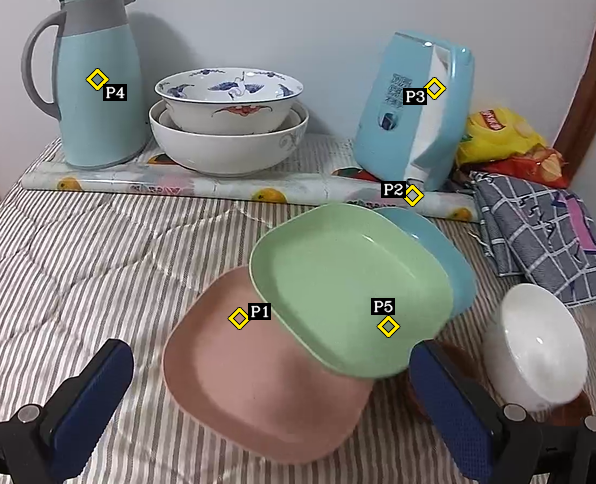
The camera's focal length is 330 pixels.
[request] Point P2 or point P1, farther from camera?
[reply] Point P2
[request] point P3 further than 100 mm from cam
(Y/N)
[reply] Y
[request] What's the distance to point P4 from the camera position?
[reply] 298 mm
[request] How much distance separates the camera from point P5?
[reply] 233 mm
